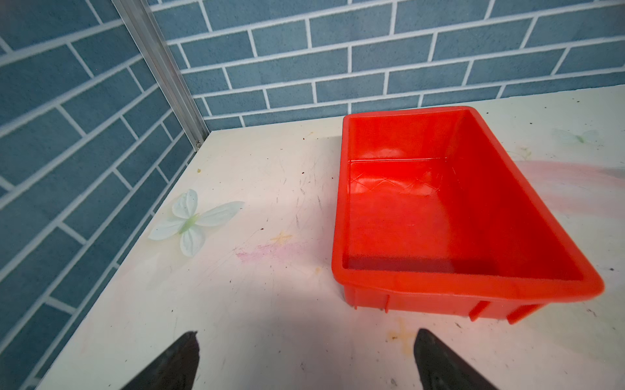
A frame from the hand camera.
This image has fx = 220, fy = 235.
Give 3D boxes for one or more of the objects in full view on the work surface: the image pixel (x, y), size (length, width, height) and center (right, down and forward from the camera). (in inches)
1. red plastic tray: [434, 215], [7.7, 5.6, 2.3], [3.8, 0.2, 8.1] in

